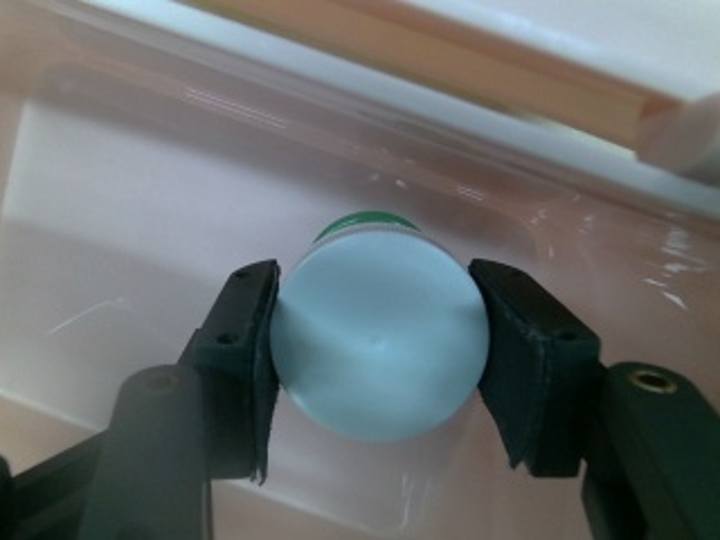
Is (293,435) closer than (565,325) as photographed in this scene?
No

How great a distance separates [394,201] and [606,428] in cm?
12.5

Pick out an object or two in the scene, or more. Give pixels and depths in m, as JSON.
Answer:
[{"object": "box", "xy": [79, 178], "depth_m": 0.184}]

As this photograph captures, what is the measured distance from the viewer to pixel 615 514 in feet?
0.221

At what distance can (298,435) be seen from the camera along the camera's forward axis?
0.662 ft

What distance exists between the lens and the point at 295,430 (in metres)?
0.201

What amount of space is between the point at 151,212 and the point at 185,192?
0.053 ft

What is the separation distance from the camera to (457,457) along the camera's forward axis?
0.666 feet

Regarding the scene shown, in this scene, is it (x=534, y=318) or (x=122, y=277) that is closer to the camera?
(x=534, y=318)

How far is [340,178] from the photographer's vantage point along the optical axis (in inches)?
7.17

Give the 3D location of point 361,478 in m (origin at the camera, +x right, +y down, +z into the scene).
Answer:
(0.000, 0.087, 0.205)

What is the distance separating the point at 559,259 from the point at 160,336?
0.159 metres

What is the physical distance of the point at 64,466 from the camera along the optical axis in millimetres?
60

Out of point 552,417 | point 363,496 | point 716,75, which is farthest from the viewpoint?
point 363,496

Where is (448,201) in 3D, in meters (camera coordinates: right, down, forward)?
(0.032, -0.025, 0.183)

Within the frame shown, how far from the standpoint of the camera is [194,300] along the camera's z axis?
192 mm

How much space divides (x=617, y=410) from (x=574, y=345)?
11 millimetres

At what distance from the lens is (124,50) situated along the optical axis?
17.4 centimetres
